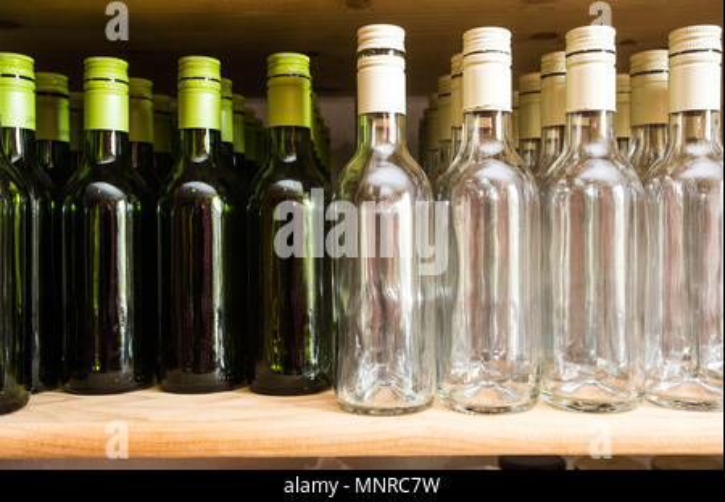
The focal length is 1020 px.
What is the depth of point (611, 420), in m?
0.610
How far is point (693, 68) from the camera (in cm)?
62.3
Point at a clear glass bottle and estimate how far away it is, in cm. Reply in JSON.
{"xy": [389, 269], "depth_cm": 64.6}
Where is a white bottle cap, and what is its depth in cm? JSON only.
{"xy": [695, 68], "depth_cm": 62.2}
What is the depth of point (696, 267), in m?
0.641
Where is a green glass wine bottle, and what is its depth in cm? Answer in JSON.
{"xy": [271, 237], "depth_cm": 68.3}
